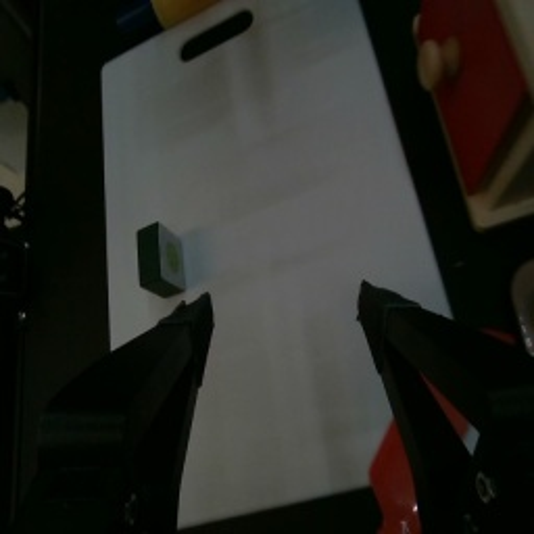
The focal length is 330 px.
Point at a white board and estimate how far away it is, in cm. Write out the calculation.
Pixel: (276, 159)
Endpoints: (108, 299), (418, 206)
Span in pixels = sqrt((418 - 108)^2 + (299 - 206)^2) = 324 px
Actual span ≈ 26.5 cm
Distance = focal length * actual span / span in pixels = 330 * 26.5 / 324 = 27.0 cm
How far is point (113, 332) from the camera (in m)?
0.284
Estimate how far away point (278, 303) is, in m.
0.249
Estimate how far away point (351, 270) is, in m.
0.240
